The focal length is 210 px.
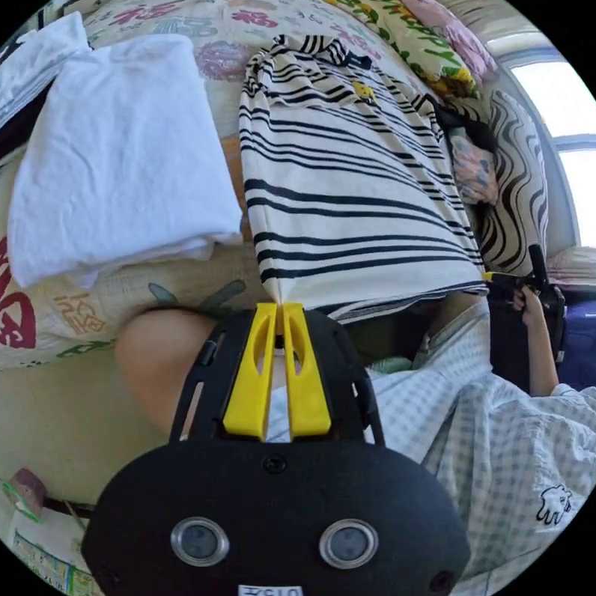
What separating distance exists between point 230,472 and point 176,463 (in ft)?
0.05

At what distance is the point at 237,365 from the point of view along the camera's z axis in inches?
3.16

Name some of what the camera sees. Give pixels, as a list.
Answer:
- striped t-shirt [348, 180]

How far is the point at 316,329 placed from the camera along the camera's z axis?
0.10 meters

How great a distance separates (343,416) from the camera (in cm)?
6.4

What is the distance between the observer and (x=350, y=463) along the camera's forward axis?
4.5 cm

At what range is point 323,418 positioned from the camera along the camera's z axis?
2.48 inches

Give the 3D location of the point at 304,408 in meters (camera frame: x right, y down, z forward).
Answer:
(0.003, 0.037, 0.066)

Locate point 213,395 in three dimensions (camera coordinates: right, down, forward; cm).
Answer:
(-3.0, 3.5, 6.7)

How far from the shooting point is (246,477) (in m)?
0.04

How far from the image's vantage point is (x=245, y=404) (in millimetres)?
66

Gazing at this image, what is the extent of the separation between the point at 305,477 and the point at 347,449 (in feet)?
0.04

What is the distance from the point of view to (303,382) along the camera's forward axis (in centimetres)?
7.5
